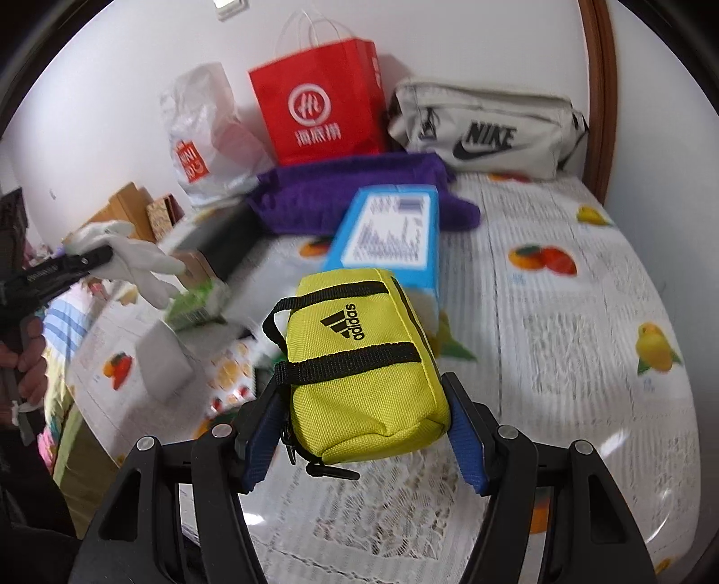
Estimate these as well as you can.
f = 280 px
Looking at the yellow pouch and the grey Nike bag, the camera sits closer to the yellow pouch.
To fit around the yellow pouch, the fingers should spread 6 cm.
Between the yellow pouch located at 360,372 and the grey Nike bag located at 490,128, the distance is 46 cm.
